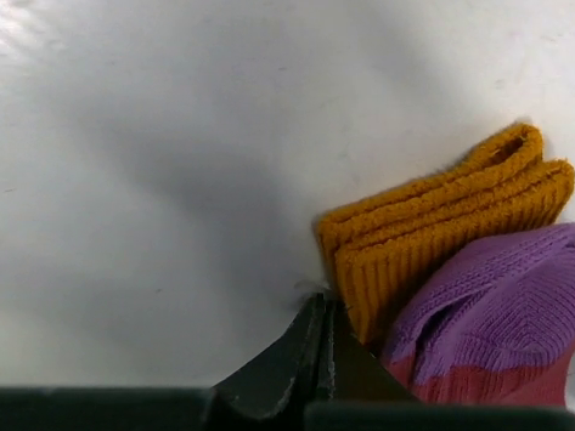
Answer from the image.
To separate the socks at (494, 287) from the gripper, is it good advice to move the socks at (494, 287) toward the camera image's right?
yes
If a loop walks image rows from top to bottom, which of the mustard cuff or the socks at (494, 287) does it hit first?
the mustard cuff
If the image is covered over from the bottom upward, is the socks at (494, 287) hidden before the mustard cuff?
yes
